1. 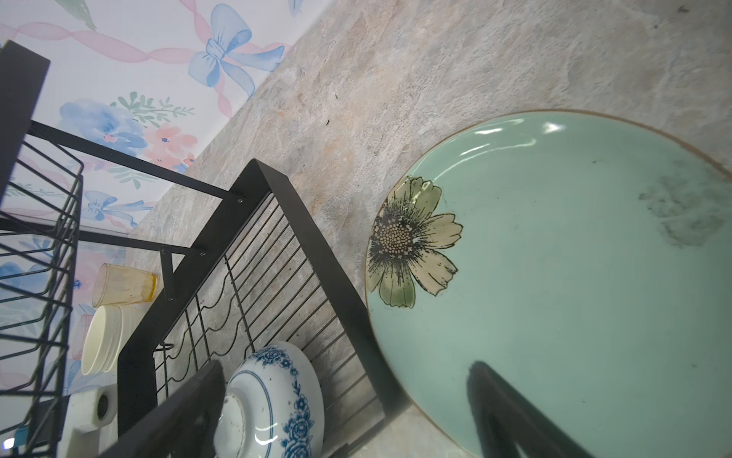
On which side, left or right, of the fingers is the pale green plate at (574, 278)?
right
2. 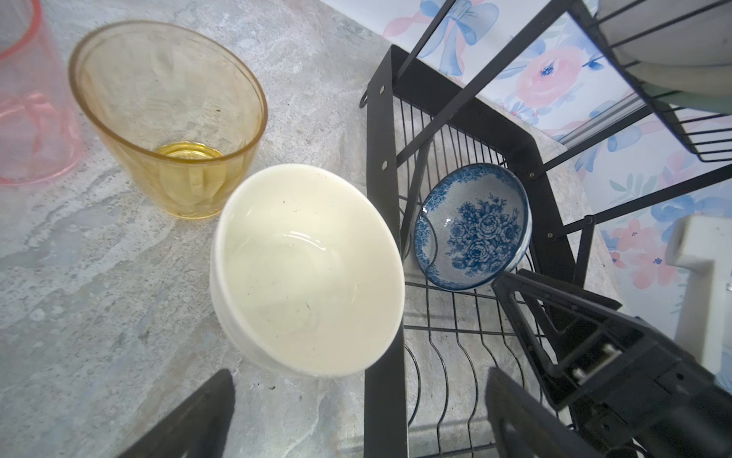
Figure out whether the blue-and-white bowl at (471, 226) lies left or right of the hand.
right
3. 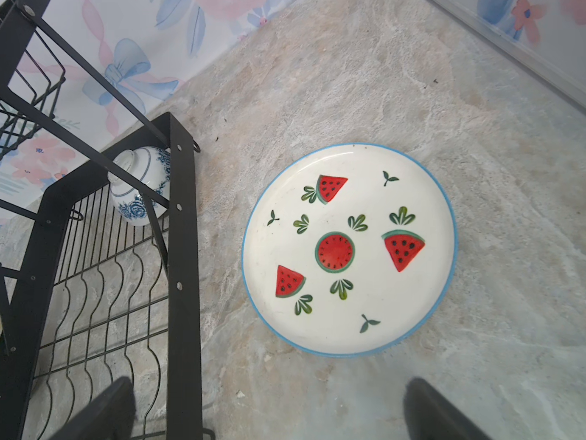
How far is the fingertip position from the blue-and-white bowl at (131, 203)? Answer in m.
roughly 0.349 metres
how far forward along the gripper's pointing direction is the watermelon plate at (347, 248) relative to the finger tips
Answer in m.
roughly 0.182 metres
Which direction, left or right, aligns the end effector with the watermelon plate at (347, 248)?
right
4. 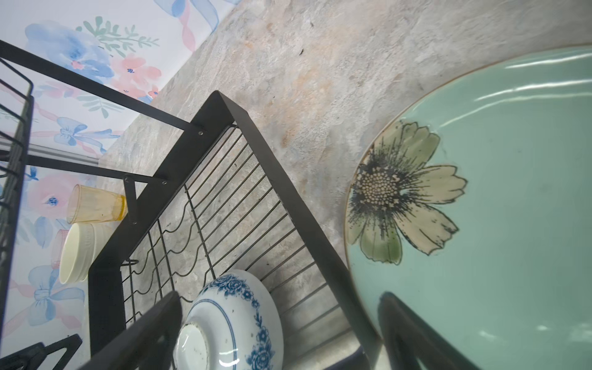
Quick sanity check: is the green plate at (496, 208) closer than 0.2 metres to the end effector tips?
yes
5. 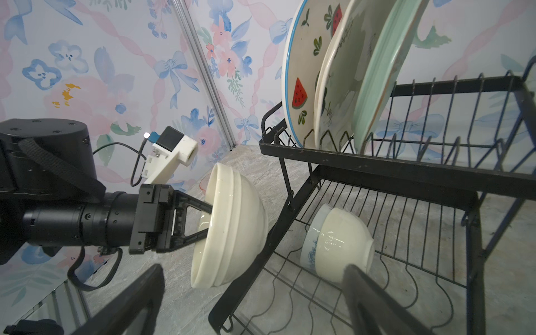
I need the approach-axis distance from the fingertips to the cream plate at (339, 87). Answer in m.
roughly 0.189 metres
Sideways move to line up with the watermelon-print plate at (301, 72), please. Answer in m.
right 0.062 metres
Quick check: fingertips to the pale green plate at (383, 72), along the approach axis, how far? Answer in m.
roughly 0.111 metres
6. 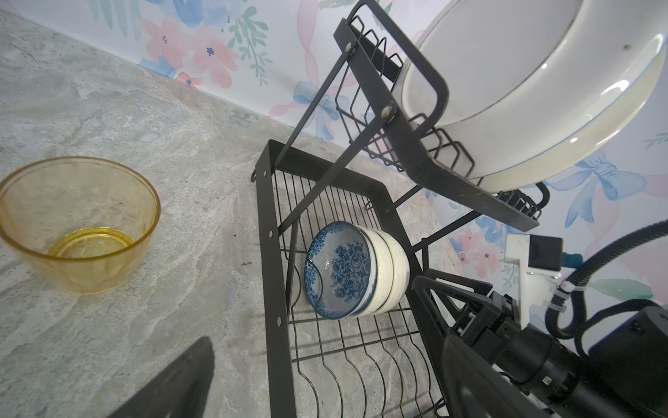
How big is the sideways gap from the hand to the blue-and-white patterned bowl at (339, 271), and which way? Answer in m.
right 0.019 metres
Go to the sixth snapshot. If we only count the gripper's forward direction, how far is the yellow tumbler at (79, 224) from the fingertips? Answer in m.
roughly 0.144 metres
